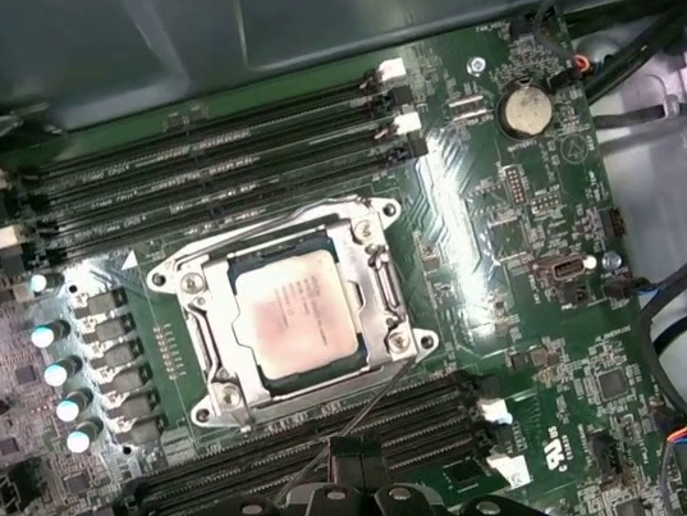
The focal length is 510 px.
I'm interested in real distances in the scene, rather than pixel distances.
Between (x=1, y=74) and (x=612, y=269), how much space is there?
232 mm

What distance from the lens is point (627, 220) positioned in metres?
0.236

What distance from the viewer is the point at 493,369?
214 mm

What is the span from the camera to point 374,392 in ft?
0.674

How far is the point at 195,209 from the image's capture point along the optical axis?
191mm

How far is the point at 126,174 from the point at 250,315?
0.071 m

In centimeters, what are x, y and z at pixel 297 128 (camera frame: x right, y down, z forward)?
(-1.8, -5.0, 19.6)

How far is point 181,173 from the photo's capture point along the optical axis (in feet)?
0.629

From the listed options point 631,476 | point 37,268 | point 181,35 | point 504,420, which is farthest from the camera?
point 631,476

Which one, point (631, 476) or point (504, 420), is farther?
point (631, 476)

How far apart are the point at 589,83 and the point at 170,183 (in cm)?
18.5

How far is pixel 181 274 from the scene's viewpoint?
19.0 cm

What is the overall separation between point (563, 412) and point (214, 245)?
0.163 m

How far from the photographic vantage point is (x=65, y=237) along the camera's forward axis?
0.610ft

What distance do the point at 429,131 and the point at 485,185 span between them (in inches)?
1.27

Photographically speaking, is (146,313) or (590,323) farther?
(590,323)

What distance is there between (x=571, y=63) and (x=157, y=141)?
0.162 meters

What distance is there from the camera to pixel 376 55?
20.2 cm

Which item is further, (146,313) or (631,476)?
(631,476)

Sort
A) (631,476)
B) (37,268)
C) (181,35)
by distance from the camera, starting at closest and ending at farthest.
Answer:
(181,35) < (37,268) < (631,476)

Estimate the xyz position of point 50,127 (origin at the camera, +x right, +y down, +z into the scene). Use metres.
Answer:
(-0.109, -0.048, 0.183)

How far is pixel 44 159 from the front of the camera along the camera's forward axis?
185 mm

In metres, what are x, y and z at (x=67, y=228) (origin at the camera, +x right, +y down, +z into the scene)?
(-0.104, -0.011, 0.186)
